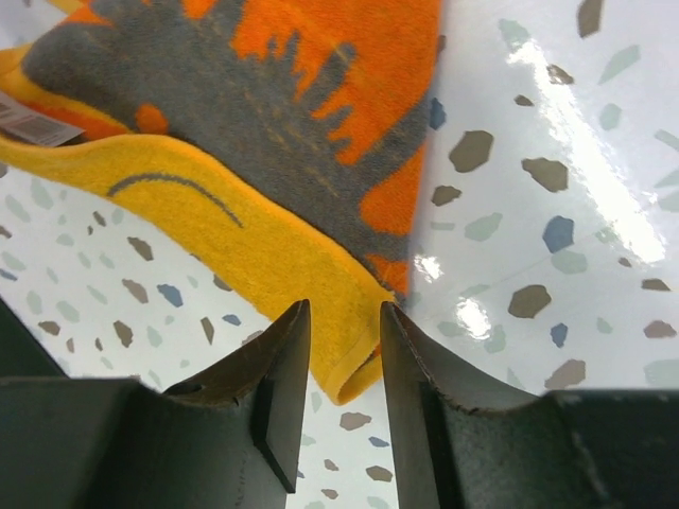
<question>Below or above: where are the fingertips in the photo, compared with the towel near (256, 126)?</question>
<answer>Below</answer>
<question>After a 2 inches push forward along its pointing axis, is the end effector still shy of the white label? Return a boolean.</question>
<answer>True</answer>
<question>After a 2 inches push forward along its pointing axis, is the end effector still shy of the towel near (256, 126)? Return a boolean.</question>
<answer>True</answer>
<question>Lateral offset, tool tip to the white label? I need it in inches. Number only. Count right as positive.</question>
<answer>-5.6</answer>
